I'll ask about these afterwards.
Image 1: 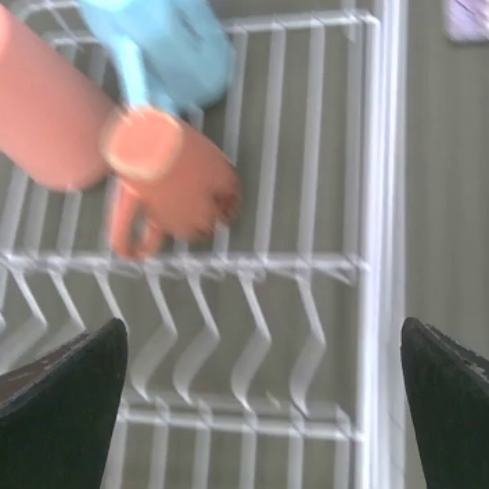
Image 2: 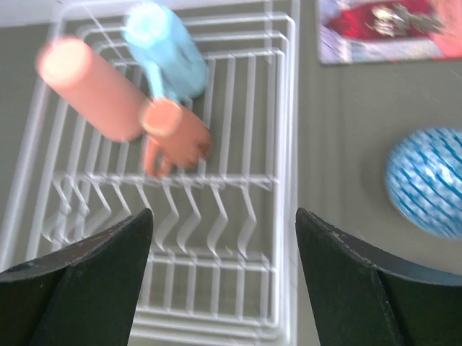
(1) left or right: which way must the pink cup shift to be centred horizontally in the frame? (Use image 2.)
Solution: right
